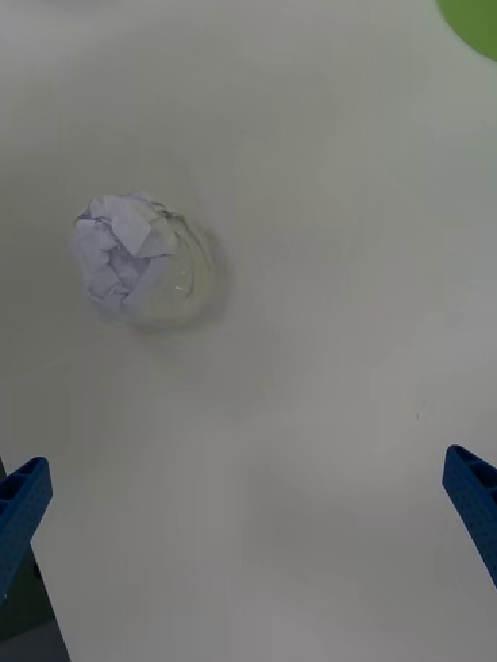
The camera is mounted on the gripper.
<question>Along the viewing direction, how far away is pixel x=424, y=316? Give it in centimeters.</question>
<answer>31.8 centimeters</answer>
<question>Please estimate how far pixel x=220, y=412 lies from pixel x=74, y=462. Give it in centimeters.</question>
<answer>9.2 centimeters</answer>
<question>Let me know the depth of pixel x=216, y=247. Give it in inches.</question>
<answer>13.1 inches</answer>
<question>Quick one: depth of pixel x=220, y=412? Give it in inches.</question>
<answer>12.4 inches</answer>
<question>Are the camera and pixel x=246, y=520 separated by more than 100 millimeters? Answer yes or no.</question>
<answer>yes</answer>
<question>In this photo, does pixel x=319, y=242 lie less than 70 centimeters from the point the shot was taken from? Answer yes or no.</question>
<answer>yes</answer>
